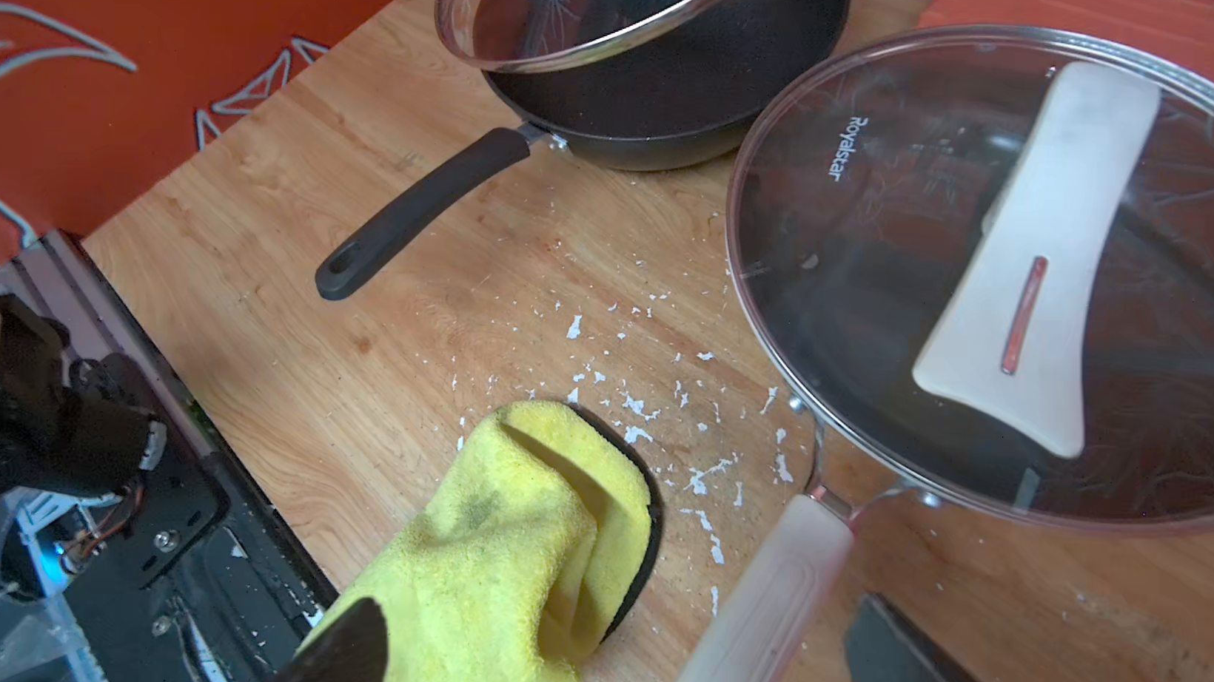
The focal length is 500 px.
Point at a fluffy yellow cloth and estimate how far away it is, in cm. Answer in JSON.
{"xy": [500, 583], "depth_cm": 24.9}
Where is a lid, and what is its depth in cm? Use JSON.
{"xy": [1082, 359], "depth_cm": 19.1}
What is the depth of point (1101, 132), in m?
0.22
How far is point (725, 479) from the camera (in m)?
0.33
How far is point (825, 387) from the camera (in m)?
0.25
